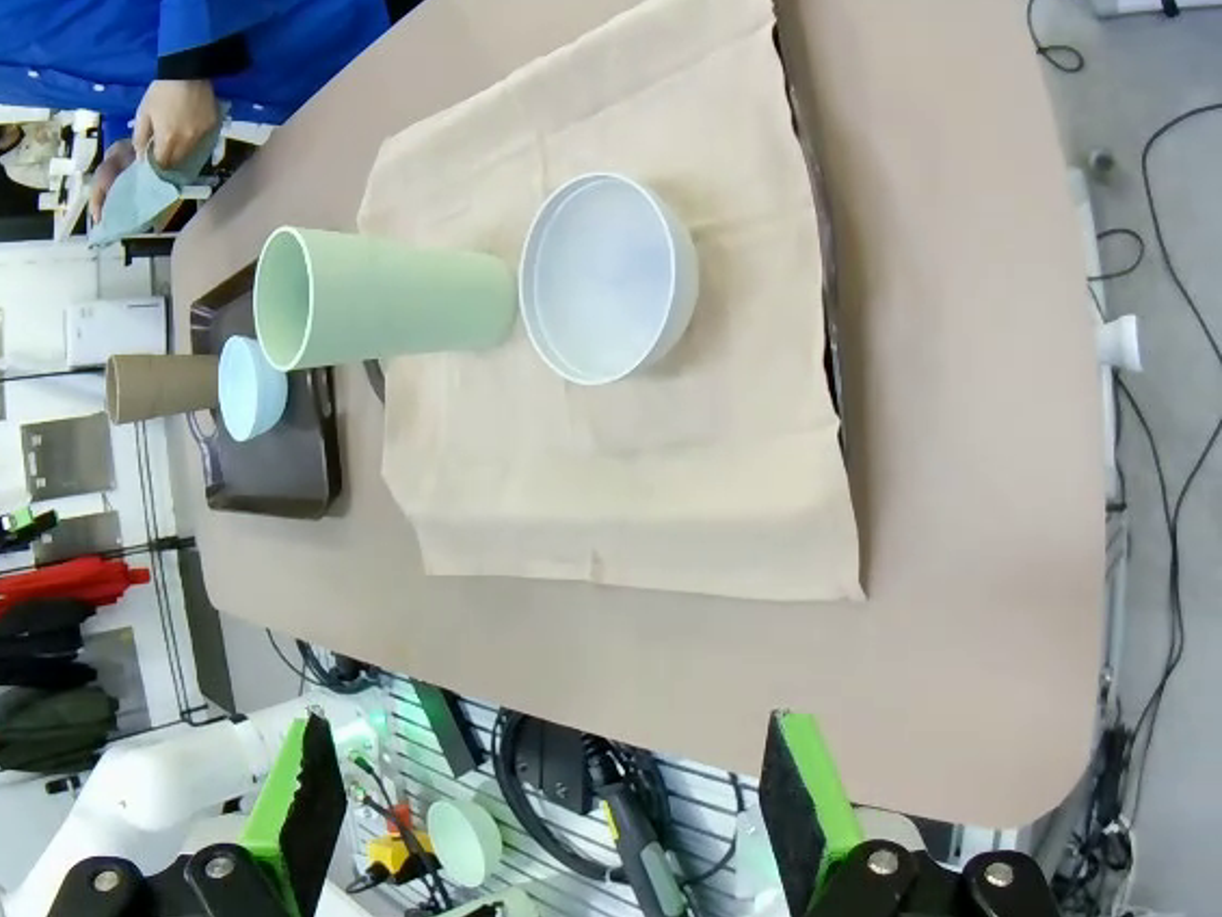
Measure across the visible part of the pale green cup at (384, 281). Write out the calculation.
Physical size ≈ 7.4 cm
Edge pixels: (384, 238), (384, 357)
Apparent size = 357 - 238 = 119 px
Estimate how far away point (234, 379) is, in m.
0.804
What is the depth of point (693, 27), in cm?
36.5
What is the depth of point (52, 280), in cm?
362.8
